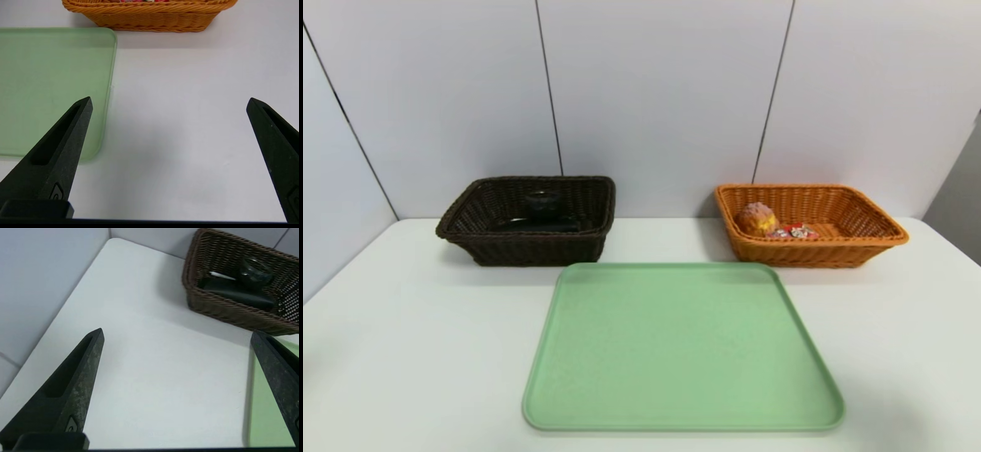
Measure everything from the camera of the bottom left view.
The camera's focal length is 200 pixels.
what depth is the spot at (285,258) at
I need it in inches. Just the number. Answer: 16.9
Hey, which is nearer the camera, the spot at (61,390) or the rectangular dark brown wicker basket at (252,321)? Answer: spot at (61,390)
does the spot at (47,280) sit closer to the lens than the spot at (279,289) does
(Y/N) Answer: Y.
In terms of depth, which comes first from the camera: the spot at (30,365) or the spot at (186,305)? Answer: spot at (30,365)
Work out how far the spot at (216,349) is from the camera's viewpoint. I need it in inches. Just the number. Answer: 17.0
